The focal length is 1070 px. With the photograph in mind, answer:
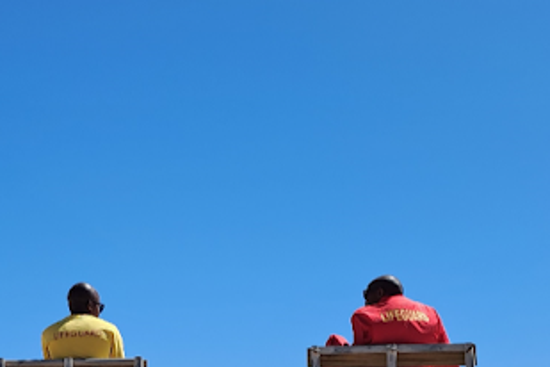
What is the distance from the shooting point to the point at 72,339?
605 centimetres

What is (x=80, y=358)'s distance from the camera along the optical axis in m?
5.40

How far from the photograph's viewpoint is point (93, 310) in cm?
639

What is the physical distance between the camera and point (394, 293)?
6.28 metres

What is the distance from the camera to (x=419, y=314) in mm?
6025

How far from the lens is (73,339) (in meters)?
6.05

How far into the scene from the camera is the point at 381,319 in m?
5.96

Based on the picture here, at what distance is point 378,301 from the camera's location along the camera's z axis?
626 cm

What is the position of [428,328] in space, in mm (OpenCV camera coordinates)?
(837, 805, 6024)

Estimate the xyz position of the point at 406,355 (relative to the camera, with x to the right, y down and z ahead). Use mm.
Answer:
(661, 871, 5494)

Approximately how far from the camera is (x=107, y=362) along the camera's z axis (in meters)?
5.38

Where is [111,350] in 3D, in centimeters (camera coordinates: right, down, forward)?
(-94, 96, 610)
